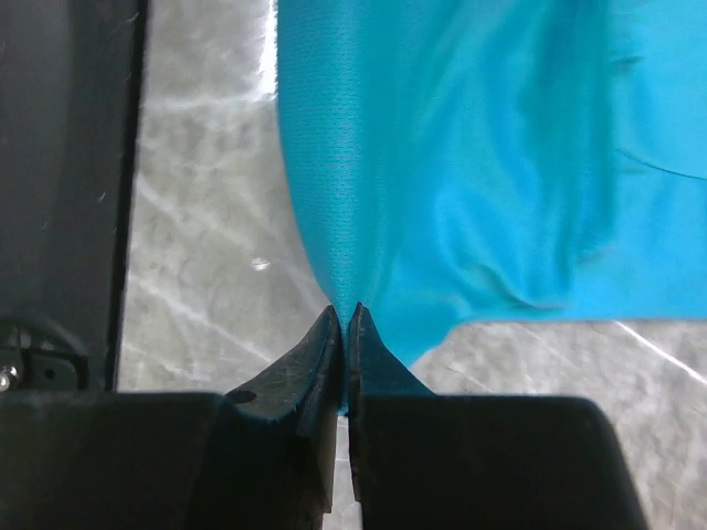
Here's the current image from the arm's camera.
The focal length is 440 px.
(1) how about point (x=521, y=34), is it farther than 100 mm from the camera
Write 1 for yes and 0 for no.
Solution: 1
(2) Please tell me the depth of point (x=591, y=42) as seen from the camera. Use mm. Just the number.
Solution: 206
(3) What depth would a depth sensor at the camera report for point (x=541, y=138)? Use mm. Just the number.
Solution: 214
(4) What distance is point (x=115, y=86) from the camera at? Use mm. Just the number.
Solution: 220
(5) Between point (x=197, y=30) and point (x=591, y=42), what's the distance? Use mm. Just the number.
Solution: 193
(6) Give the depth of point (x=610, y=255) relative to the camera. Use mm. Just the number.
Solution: 223
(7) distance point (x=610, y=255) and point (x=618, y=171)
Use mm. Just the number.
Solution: 43
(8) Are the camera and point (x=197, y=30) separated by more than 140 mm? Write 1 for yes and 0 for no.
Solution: 1
